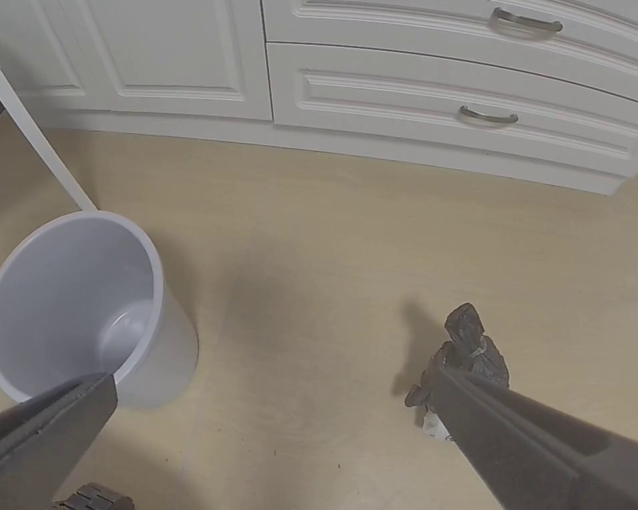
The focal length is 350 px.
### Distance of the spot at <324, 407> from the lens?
19.5 in

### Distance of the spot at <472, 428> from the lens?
3.2 in

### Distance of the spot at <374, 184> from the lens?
27.3 in

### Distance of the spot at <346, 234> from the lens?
25.0 in

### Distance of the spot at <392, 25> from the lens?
17.5 in

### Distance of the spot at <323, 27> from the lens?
18.1 in

